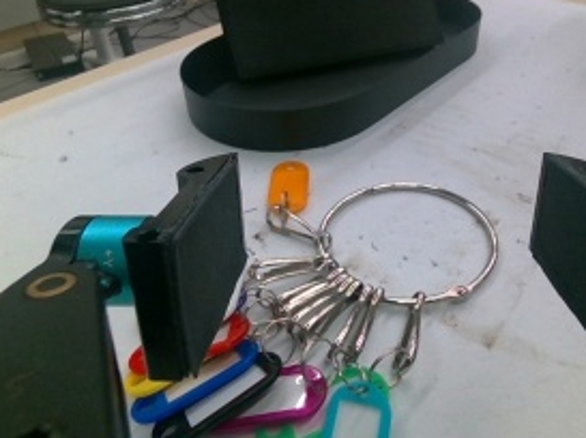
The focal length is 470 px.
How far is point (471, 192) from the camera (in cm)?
26.3
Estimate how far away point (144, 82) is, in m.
0.39
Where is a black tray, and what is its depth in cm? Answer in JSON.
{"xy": [301, 110], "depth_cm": 28.2}
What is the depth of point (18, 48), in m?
2.10
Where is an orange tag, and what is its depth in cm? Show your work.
Position in the image: (288, 185)
Opposite edges: (271, 186), (308, 186)
Apparent span = 308 - 271 = 37 px
Actual span ≈ 2.1 cm
Depth = focal length · actual span / apparent span = 470 · 2.1 / 37 = 26.7 cm
